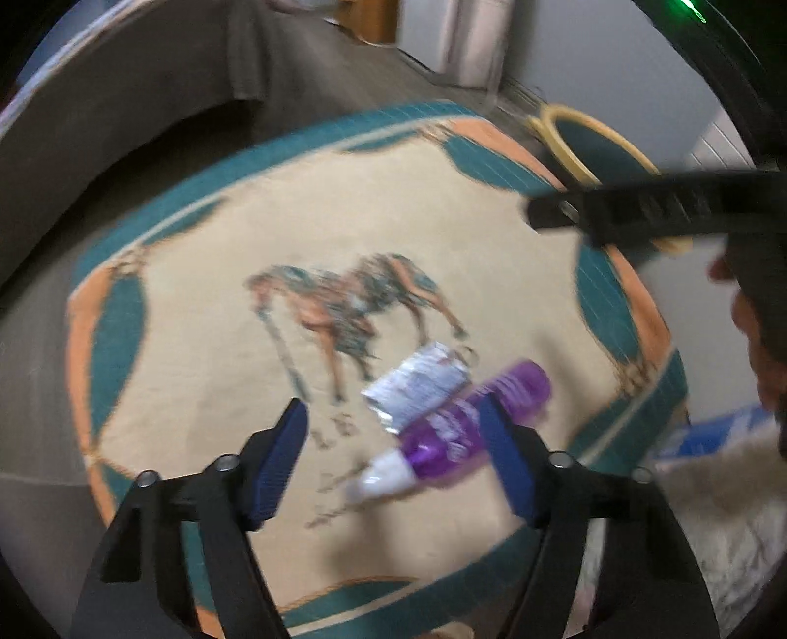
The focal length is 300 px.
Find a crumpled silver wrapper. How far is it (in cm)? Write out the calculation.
Pixel: (418, 384)
Endpoints: (377, 415), (459, 357)
Size in the image = sqrt((459 - 377)^2 + (415 - 357)^2) = 100 px
Physical size ≈ 5.9 cm
Distance from the camera = focal length * physical size / size in the image = 300 * 5.9 / 100 = 17.7 cm
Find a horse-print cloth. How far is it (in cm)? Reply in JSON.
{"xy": [276, 236], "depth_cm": 21.2}
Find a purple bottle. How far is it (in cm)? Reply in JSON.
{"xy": [463, 423], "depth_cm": 14.4}
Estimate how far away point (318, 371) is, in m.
0.18
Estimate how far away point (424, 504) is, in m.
0.15
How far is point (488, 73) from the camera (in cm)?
75.9
